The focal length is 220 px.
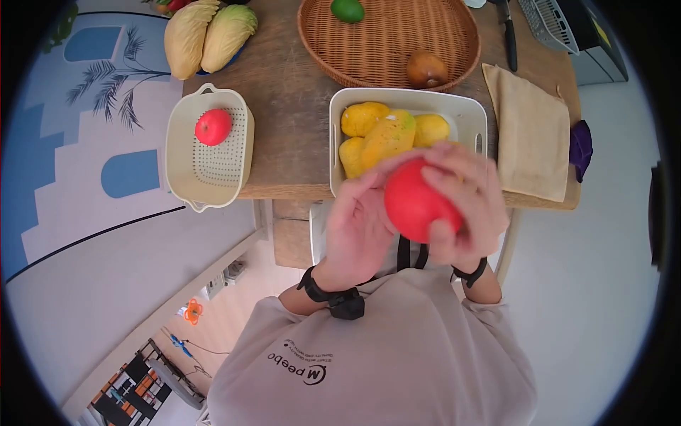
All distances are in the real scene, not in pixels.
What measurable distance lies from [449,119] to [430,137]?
0.102 m

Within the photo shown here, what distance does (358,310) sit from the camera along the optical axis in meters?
0.262

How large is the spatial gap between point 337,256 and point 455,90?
38.5 centimetres

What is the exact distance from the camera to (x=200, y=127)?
35.3cm

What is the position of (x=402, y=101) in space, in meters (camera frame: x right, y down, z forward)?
(0.118, -0.197, 0.325)

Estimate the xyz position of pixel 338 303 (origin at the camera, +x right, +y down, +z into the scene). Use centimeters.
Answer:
(0.7, 11.8, 27.8)

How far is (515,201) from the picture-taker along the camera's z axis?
368 mm

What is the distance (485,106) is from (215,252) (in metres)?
1.032

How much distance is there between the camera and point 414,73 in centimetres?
27.6

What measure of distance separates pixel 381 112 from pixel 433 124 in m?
0.085

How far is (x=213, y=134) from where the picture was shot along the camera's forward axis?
14.39 inches

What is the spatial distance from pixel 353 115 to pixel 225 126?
0.254m

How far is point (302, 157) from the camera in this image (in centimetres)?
40.7

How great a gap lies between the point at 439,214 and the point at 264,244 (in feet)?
4.287

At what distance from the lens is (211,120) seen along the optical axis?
1.158ft

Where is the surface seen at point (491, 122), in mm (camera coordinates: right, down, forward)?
(323, -192, 329)

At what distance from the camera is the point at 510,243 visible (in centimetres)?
114.0

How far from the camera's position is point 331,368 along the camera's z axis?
0.694 feet
